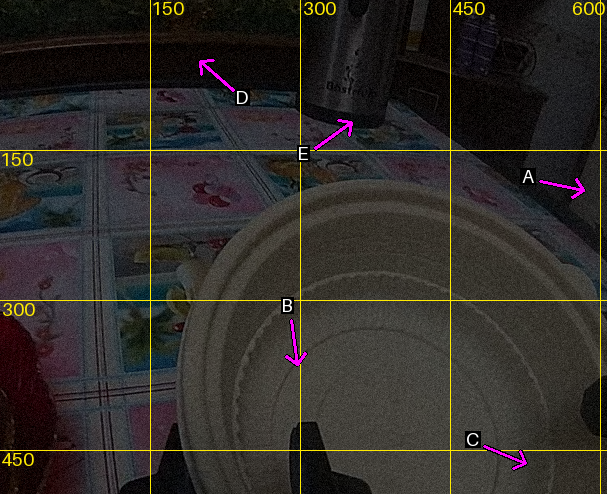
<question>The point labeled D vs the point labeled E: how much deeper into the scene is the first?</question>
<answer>65.5 centimetres.</answer>
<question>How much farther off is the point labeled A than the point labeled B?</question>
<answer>119.0 centimetres.</answer>
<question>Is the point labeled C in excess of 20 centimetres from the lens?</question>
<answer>No.</answer>
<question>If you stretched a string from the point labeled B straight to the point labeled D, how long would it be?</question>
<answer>130.1 centimetres.</answer>
